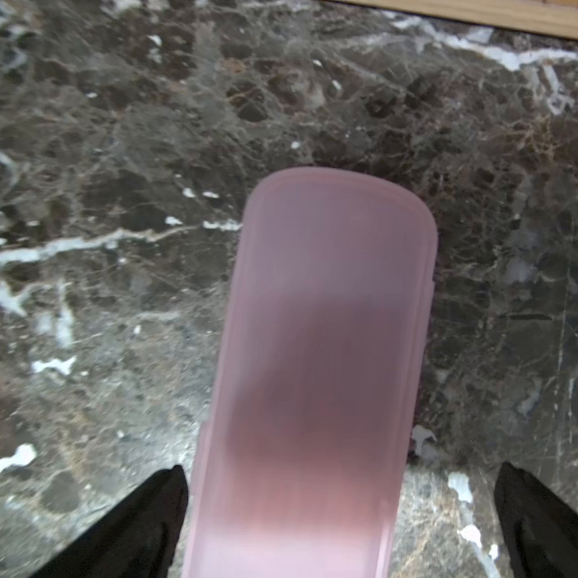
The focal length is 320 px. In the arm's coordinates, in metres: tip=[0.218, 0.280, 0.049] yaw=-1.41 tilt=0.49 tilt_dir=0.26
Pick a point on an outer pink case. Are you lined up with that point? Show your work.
Outer pink case: at (304, 434)
Spot straight below the gripper: (344, 427)
Gap right in the image: about -0.016 m
Gap up in the image: about -0.003 m
Image right, in the arm's axes = (cos(yaw), sin(yaw)) = (cos(-1.41), sin(-1.41)) = (0.160, -0.987)
Image up, in the arm's axes = (-sin(yaw), cos(yaw)) = (0.987, 0.160)
Move = gap right * image right + gap up * image up = -0.016 * (0.160, -0.987) + (-0.003) * (0.987, 0.160) = (-0.006, 0.015) m
Goal = tip + move = (0.218, 0.280) + (-0.006, 0.015) = (0.212, 0.295) m
Distance to move = sqrt((-0.006)^2 + 0.015^2) = 0.016 m
Lined up (within 0.02 m)? 0.016 < 0.02, so yes
